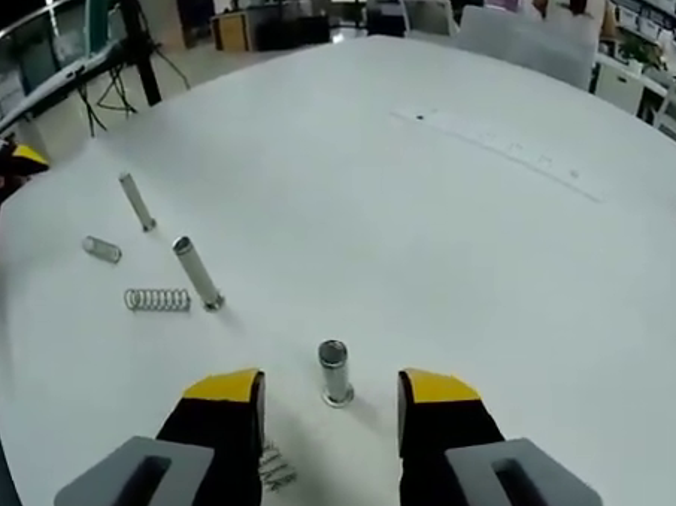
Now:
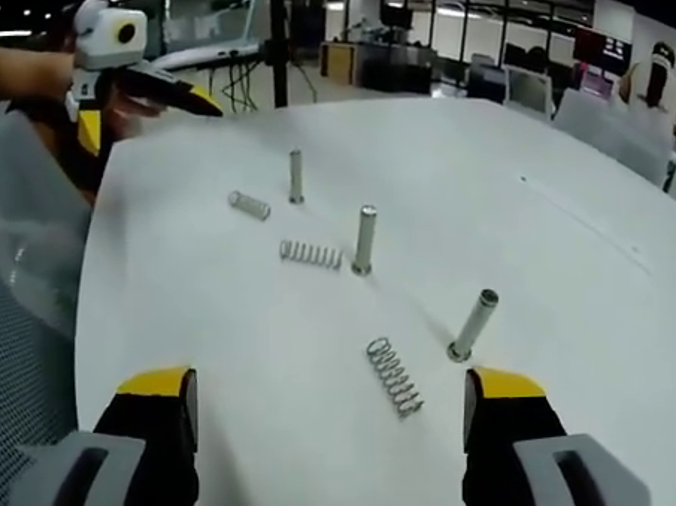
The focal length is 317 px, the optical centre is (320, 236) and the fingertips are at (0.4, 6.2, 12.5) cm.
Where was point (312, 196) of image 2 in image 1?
[167, 214]
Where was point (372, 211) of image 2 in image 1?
[186, 245]
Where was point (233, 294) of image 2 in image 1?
[93, 367]
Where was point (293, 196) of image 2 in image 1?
[144, 223]
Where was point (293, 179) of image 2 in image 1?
[135, 207]
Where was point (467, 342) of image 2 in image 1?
[339, 389]
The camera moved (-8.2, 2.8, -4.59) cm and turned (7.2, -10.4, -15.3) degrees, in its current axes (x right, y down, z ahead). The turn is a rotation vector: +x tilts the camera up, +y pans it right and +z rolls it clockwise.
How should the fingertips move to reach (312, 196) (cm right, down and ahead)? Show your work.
Same point in image 1: (167, 214)
Lens distortion: too large to triangulate
Estimated depth ≈ 35.0 cm
Right of the camera = (x − centre x) × depth / focal length = (312 − 320) × 35.0 / 317 = -0.9 cm
Down from the camera = (y − centre y) × depth / focal length = (196 − 236) × 35.0 / 317 = -4.4 cm
From the fingertips = (right, down, depth) − fingertips = (-0.9, -4.4, 35.0) − (0.4, 6.2, 12.5) = (-1.3, -10.6, 22.5) cm
Is that point where the fingertips would close? no
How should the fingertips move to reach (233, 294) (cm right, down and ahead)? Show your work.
Same point in image 1: (93, 367)
Lens distortion: too large to triangulate
Estimated depth ≈ 22.9 cm
Right of the camera ≈ -6.5 cm
Down from the camera ≈ 4.4 cm
From the fingertips = (right, down, depth) − fingertips = (-6.5, 4.4, 22.9) − (0.4, 6.2, 12.5) = (-6.9, -1.8, 10.4) cm
Is that point where the fingertips would close? no
